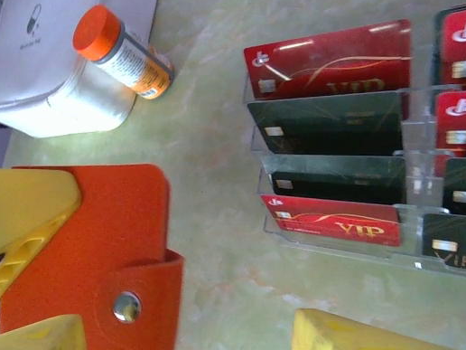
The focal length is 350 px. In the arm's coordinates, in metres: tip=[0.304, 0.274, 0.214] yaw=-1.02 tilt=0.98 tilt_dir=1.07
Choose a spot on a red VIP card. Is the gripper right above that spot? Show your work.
Red VIP card: pixel (342, 220)
Where the gripper would land: (359, 325)
Gap right in the image ≈ 0.009 m, ignoring height (the point only appears left of the landing spot because of the viewpoint)
Gap up in the image ≈ 0.066 m
Image right, in the arm's axes = (cos(yaw), sin(yaw)) = (cos(-1.02), sin(-1.02)) = (0.523, -0.852)
Image up, in the arm's axes = (-sin(yaw), cos(yaw)) = (0.852, 0.523)
Move = gap right × image right + gap up × image up = 0.009 × (0.523, -0.852) + 0.066 × (0.852, 0.523) = (0.061, 0.027) m
Goal = tip + move = (0.304, 0.274) + (0.061, 0.027) = (0.365, 0.301) m
Distance to move = √(0.061² + 0.027²) = 0.067 m
Lined up (within 0.02 m)? 0.067 ≥ 0.02, so no
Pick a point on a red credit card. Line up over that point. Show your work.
Red credit card: pixel (451, 102)
Where the gripper would land: (359, 325)
Gap right in the image ≈ 0.079 m
Gap up in the image ≈ 0.097 m
Image right, in the arm's axes = (cos(yaw), sin(yaw)) = (cos(-1.02), sin(-1.02)) = (0.523, -0.852)
Image up, in the arm's axes = (-sin(yaw), cos(yaw)) = (0.852, 0.523)
Move = gap right × image right + gap up × image up = 0.079 × (0.523, -0.852) + 0.097 × (0.852, 0.523) = (0.124, -0.017) m
Goal = tip + move = (0.304, 0.274) + (0.124, -0.017) = (0.428, 0.257) m
Distance to move = √(0.124² + (-0.017)²) = 0.125 m
Lined up already (within 0.02 m)? 0.125 ≥ 0.02, so no
